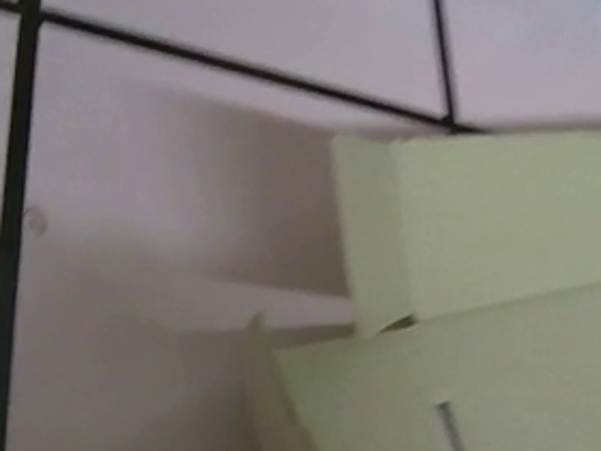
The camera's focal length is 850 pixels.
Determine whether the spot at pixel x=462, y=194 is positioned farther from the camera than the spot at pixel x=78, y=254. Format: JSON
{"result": true}

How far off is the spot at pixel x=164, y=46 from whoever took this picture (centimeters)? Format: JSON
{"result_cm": 18.5}

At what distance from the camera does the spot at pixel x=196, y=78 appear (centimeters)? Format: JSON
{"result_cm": 18.5}

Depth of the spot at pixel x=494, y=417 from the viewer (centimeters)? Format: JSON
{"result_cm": 18.0}

